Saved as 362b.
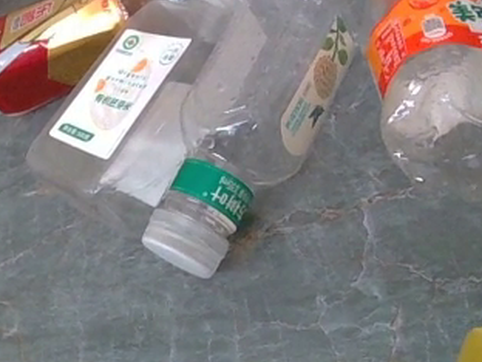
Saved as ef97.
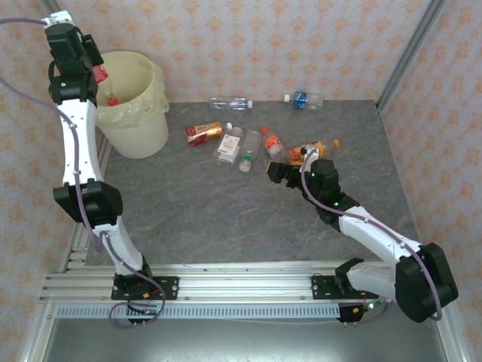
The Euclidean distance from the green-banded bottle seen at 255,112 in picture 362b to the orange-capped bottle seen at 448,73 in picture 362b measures 8.7 cm.
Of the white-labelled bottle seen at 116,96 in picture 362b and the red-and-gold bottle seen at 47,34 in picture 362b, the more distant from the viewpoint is the red-and-gold bottle.
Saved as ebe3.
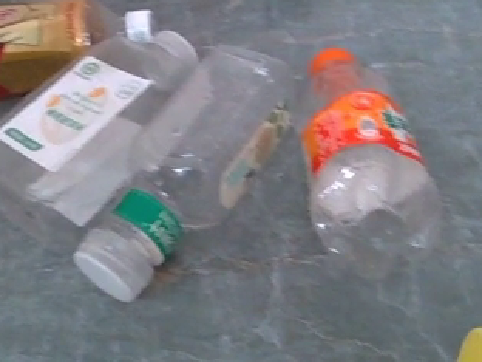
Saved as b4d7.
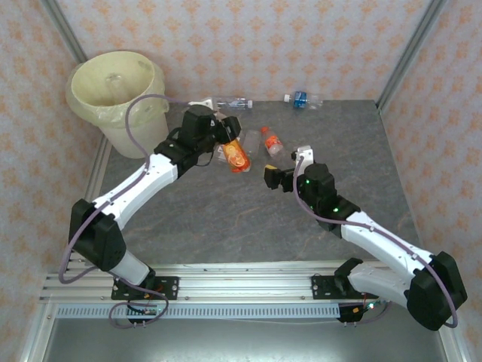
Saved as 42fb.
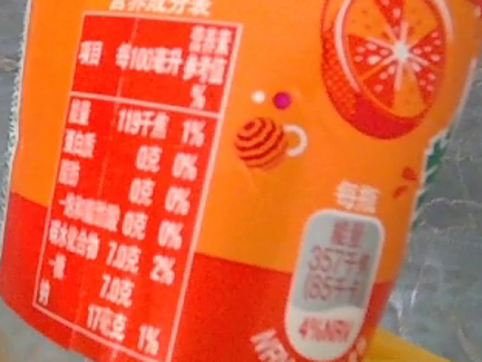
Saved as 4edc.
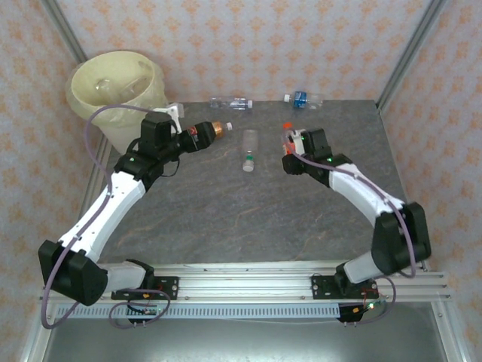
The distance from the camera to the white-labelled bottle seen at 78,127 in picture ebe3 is 35.5 cm.
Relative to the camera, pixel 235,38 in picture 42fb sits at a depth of 5.1 cm.
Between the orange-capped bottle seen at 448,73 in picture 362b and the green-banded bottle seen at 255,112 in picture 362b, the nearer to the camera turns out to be the orange-capped bottle.
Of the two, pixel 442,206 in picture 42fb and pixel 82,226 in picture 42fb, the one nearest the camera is pixel 82,226 in picture 42fb.
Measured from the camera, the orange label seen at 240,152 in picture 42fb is 5.1 cm away.
